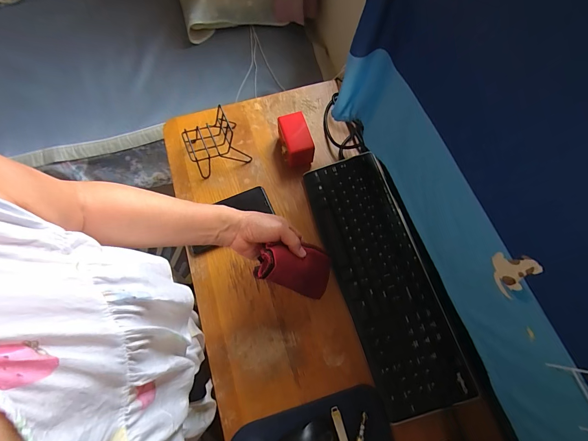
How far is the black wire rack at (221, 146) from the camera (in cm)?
57.9
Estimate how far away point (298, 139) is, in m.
0.549
